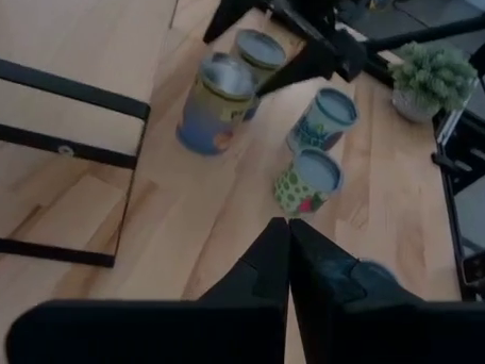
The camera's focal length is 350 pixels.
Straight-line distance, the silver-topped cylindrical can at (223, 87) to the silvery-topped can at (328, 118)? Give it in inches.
Approx. 5.9 in
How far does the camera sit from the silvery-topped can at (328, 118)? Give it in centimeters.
Approx. 43.0 cm
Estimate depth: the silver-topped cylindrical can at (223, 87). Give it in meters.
Approx. 0.345 m
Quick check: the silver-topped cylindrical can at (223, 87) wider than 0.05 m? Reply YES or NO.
YES
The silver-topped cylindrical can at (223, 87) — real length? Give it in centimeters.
Approx. 11.1 cm
